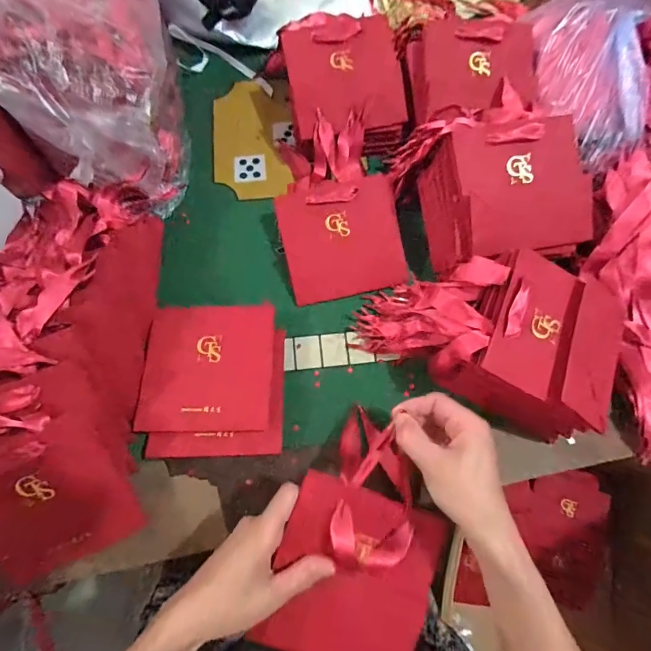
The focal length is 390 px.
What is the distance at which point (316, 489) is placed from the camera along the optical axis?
33.8 cm

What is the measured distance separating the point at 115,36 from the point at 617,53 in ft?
1.811

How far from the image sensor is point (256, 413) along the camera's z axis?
41.6cm

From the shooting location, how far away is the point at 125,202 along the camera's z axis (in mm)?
479

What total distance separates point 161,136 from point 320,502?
459 mm

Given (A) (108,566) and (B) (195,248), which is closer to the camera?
(A) (108,566)

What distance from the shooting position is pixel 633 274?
0.438 metres

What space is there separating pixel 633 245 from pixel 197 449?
52.8 cm

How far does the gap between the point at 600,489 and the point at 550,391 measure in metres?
0.629

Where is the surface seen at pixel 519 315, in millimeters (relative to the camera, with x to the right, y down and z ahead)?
(180, -10, 364)

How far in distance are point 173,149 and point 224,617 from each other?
50.6cm

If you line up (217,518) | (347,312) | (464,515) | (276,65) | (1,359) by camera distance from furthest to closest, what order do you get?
(276,65) > (347,312) > (217,518) > (1,359) > (464,515)

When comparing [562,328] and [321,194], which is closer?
[562,328]

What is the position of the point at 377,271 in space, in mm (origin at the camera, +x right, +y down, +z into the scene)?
(65, -67, 484)

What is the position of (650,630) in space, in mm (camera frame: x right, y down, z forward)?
(558, 524, 672)

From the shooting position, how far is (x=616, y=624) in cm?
72.4

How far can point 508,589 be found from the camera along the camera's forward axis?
289 mm

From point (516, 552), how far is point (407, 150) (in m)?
0.454

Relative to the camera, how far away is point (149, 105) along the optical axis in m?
0.402

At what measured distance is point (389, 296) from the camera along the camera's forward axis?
1.554ft

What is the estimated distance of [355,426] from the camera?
40.7cm

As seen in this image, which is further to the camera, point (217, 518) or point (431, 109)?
point (431, 109)

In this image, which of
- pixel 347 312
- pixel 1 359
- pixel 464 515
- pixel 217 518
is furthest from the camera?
pixel 347 312
